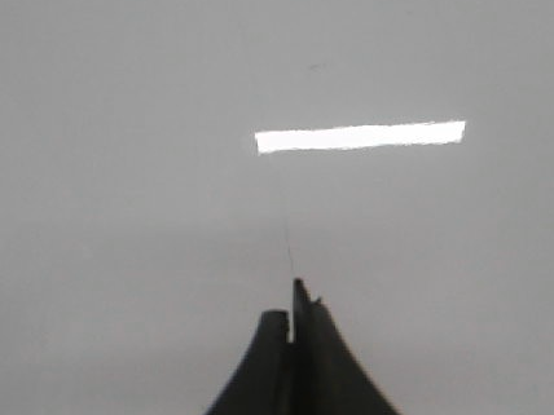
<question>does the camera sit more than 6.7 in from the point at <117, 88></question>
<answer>yes</answer>
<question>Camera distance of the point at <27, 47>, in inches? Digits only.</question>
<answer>12.7</answer>
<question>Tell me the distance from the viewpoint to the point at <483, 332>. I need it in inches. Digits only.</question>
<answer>12.1</answer>
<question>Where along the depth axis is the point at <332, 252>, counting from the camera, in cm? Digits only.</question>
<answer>31.2</answer>
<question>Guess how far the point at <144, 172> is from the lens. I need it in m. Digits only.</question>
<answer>0.319</answer>
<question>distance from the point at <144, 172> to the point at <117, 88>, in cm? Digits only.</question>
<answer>4.5</answer>
